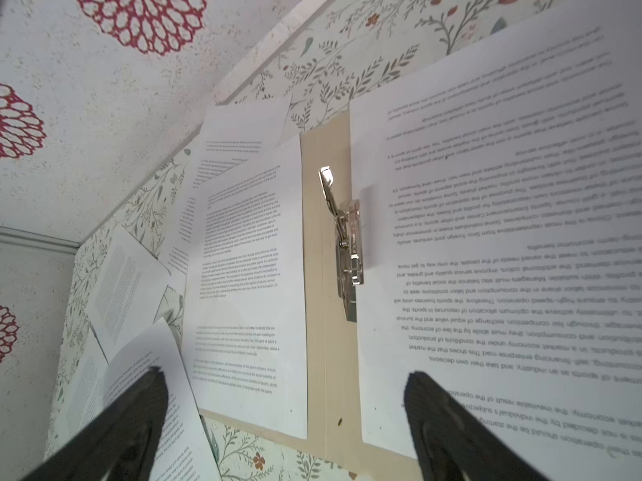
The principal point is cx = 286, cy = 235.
### How far is the bare tan folder from the fingertips along the camera's axes (x right, y down, z forward)? Express x, y, z in cm as the signed offset from the fingertips to it.
[4.0, 11.2, 13.0]

